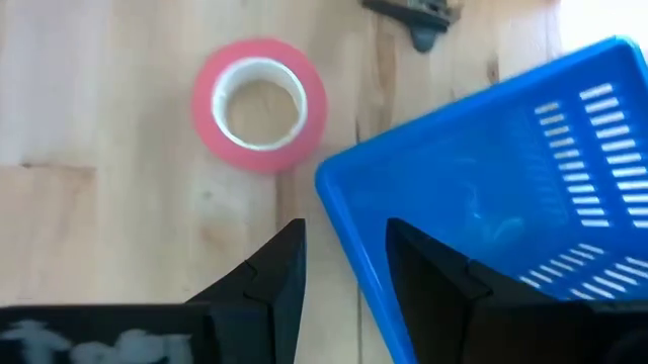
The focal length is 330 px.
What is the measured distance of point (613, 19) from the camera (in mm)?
211

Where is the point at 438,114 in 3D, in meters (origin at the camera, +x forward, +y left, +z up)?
(0.129, -0.045, 0.026)

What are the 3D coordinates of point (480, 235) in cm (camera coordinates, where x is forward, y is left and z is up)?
(18.8, -9.0, -3.1)

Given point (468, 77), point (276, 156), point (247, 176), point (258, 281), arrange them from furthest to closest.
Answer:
point (468, 77), point (247, 176), point (276, 156), point (258, 281)

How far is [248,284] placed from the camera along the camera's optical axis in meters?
0.066

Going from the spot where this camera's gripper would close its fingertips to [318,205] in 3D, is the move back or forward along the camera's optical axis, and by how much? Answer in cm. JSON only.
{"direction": "forward", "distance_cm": 6.9}

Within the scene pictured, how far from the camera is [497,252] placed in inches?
7.43

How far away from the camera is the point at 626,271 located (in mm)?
161

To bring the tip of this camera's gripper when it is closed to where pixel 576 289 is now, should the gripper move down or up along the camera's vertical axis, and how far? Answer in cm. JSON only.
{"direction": "down", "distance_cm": 3.6}

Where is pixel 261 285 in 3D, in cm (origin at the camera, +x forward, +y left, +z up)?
(6.5, 1.2, -2.1)

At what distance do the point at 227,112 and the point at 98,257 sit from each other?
0.096m

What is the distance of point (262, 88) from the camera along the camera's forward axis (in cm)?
17.5

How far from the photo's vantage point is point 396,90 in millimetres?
187

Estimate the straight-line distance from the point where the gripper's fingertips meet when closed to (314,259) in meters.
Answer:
0.073

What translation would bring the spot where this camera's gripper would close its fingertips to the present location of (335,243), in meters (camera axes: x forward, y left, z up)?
(0.069, 0.004, -0.015)

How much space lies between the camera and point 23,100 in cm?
15.9

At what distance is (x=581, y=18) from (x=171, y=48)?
248 mm

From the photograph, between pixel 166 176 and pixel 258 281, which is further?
pixel 166 176

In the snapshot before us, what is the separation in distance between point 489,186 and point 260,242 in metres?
0.133

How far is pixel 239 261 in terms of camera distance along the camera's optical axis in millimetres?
171

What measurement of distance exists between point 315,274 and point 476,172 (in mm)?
108

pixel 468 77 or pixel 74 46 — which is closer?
pixel 74 46

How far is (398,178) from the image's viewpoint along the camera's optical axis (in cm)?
18.2

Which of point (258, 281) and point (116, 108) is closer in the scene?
point (258, 281)

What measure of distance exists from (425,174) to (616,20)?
16.7 centimetres

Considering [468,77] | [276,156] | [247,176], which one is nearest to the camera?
[276,156]

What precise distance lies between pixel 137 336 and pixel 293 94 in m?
0.144
